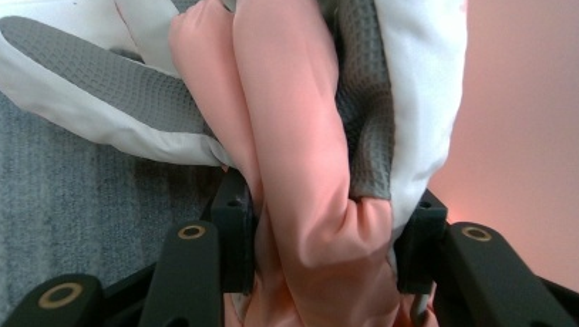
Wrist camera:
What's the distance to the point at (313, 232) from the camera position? 6.9 centimetres
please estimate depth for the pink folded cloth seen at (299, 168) 6.7 centimetres
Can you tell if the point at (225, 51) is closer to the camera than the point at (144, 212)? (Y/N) Y
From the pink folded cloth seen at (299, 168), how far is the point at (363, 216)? 1.8 centimetres
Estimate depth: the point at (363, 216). 7.0 centimetres
